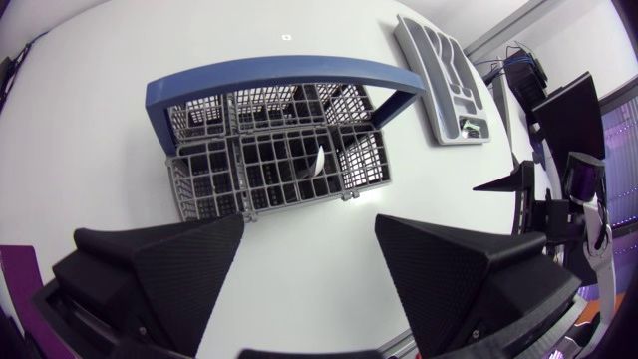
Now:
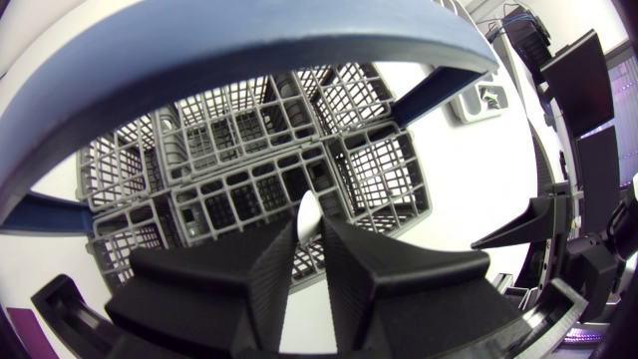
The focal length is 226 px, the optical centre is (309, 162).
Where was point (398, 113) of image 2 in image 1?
[374, 118]
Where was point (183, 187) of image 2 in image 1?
[247, 135]
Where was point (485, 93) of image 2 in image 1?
[466, 123]
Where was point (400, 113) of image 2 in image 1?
[375, 118]
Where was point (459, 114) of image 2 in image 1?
[437, 136]
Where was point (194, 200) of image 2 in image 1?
[252, 143]
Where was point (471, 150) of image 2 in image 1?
[445, 167]
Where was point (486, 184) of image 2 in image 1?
[458, 199]
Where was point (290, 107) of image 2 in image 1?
[311, 106]
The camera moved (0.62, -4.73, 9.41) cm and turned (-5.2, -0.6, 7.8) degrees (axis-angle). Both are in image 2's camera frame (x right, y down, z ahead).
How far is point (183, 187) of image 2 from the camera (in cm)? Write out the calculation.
Same point in image 1: (247, 135)
Lens distortion: too large to triangulate
Estimated depth ≈ 10.2 cm
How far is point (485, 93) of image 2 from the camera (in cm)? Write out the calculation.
Same point in image 1: (466, 123)
Lens distortion: too large to triangulate
Estimated depth ≈ 37.3 cm
